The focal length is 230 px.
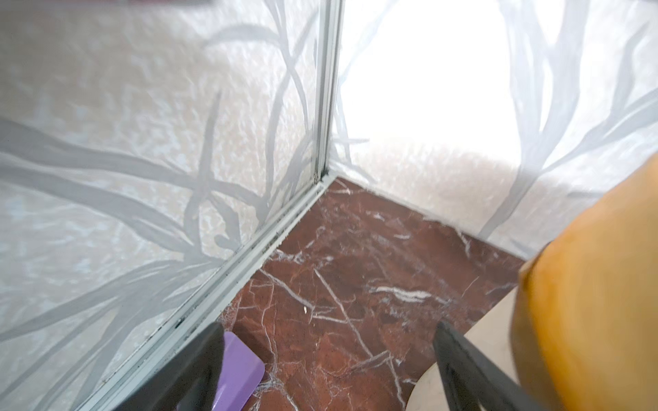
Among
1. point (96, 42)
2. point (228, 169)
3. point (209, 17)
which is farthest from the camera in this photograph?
point (228, 169)

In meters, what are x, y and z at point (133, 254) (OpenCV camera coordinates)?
(-0.229, 0.056, 0.271)

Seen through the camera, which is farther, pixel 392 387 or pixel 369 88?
pixel 369 88

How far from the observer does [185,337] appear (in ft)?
1.02

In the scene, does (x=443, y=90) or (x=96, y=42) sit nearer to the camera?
(x=96, y=42)

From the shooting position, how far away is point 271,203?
0.49 m

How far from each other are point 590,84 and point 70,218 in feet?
1.98

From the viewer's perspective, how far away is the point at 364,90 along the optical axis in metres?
0.45

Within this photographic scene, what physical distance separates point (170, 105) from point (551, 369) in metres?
0.34

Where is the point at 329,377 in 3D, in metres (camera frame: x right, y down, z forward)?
(0.002, 0.199, 0.283)

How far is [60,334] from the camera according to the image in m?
0.23

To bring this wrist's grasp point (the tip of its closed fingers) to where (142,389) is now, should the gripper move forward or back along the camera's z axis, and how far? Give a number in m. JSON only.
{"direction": "back", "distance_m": 0.031}

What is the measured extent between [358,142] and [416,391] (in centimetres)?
41.6

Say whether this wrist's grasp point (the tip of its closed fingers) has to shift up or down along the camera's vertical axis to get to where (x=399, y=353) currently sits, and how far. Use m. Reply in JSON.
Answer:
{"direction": "down", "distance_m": 0.136}

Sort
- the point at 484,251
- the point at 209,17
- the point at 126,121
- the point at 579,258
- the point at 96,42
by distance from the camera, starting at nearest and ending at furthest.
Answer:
the point at 579,258, the point at 96,42, the point at 126,121, the point at 209,17, the point at 484,251

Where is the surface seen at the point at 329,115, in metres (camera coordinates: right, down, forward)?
(0.003, -0.180, 0.497)

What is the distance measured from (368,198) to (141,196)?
1.275 feet

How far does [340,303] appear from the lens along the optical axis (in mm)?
346

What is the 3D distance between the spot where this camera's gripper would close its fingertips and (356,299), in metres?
0.28

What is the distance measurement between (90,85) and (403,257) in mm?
436

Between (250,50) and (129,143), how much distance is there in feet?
0.58

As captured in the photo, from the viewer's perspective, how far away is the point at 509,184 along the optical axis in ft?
1.34

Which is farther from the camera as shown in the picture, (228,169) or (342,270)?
(342,270)

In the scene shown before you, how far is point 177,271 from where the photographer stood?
0.34 meters

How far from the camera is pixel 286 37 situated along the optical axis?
343mm

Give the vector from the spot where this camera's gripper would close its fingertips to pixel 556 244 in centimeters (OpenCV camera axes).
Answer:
(12.0, -3.2, 2.5)

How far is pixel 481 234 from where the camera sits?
1.538ft
